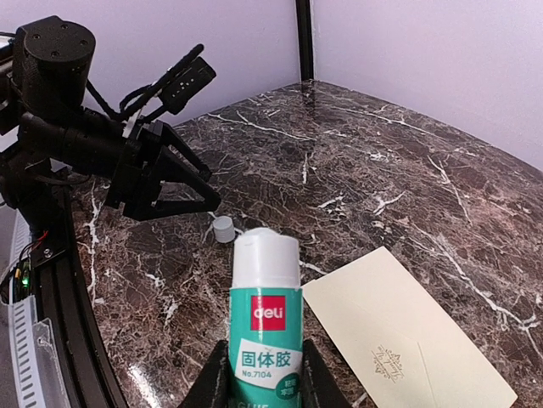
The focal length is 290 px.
What's the minimum gripper opening that fits around the small white cap at 223,224? A rough figure will do.

0.02 metres

Is the small white cap at 223,224 or is the envelope the farther one from the camera?

The small white cap

